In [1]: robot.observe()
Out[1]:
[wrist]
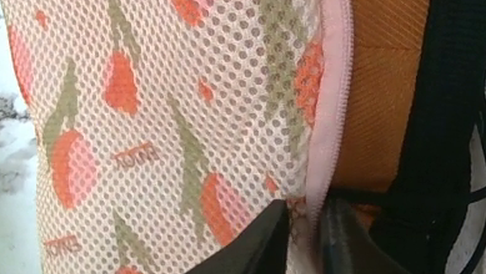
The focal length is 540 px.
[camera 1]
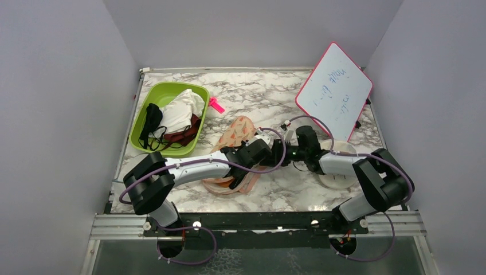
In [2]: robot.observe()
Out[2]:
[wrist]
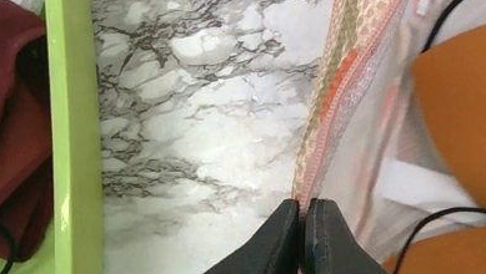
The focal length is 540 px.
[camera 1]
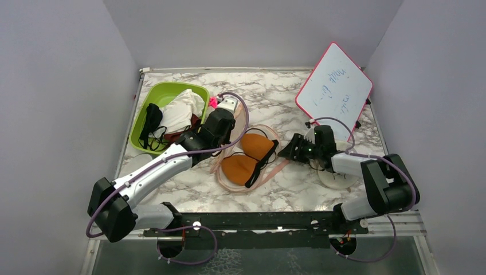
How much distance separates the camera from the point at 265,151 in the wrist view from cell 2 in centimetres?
32.2 centimetres
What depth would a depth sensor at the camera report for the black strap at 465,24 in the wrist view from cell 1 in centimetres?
14.0 centimetres
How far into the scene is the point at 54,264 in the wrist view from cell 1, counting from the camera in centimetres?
21.6 centimetres
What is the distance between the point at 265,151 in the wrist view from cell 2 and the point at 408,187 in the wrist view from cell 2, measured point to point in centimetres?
8.6 centimetres
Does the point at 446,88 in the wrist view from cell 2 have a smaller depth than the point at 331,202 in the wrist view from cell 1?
Nope
